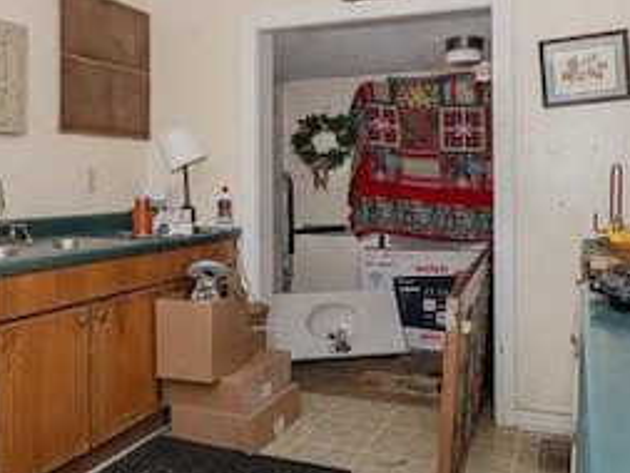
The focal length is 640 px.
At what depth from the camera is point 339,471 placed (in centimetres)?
259

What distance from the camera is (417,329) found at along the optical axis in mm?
4415

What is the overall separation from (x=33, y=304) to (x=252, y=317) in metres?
1.21

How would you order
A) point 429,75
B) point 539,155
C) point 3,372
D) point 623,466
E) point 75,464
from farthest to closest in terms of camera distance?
point 429,75, point 539,155, point 75,464, point 3,372, point 623,466

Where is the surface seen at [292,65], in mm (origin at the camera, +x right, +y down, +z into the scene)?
(-185, -1370, 4939)

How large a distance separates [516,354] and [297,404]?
3.44 feet

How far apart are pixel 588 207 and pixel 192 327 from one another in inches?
71.7

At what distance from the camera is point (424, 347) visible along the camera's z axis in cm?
438

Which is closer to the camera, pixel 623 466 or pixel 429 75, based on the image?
pixel 623 466

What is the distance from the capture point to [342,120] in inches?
209

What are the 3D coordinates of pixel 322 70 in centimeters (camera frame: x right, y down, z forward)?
(5, -138, 514)

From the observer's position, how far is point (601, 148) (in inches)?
113

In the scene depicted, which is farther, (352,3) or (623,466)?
(352,3)

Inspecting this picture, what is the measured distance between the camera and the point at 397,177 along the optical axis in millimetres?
5123

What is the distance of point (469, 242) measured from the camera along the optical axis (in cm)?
492

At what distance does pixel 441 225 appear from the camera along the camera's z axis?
4.98m

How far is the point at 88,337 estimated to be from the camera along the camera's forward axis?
248 centimetres

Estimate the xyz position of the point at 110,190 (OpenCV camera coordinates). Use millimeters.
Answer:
(-1104, -263, 3393)

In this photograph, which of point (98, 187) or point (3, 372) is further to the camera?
point (98, 187)

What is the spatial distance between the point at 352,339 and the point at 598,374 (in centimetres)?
311

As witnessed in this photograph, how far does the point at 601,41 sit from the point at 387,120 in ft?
8.08

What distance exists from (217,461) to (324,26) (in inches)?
84.9

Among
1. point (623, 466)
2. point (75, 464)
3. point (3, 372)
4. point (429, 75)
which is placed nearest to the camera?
point (623, 466)
